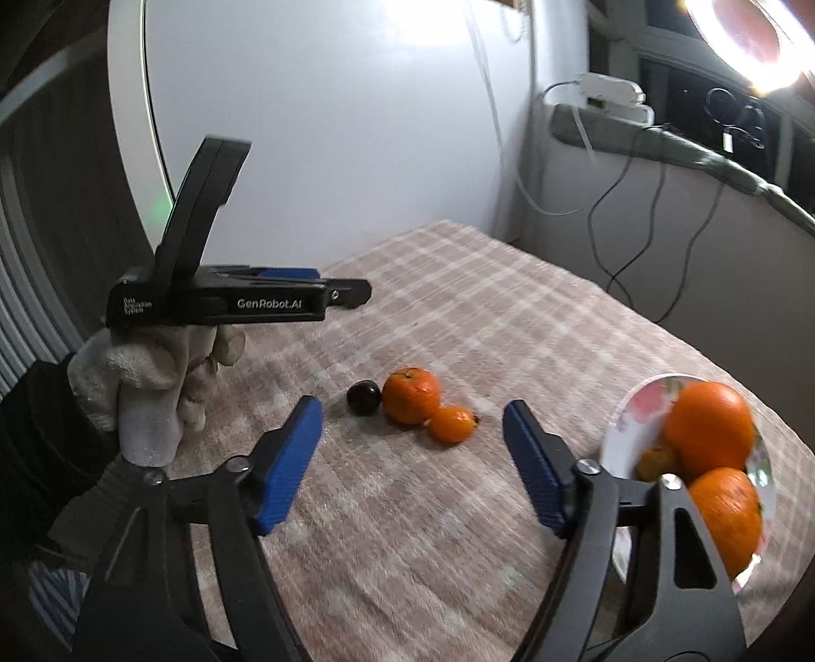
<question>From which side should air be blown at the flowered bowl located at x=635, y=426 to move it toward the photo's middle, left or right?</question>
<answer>Right.</answer>
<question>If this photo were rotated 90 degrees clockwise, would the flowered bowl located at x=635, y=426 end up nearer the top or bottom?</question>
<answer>Bottom.</answer>
